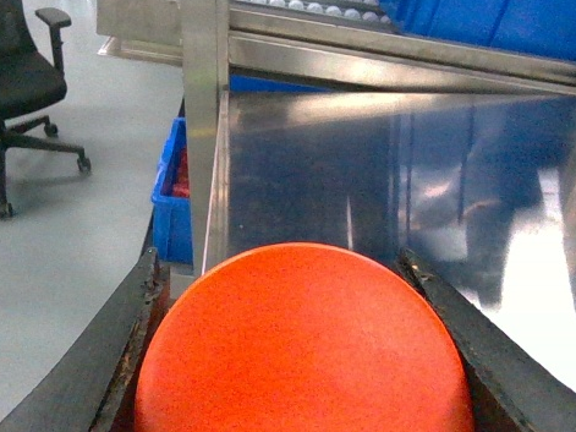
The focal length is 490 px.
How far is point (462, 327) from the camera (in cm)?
7.6
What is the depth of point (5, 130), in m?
1.900
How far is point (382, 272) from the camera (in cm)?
7.3
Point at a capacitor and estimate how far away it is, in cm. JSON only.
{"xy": [306, 350], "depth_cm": 6.5}
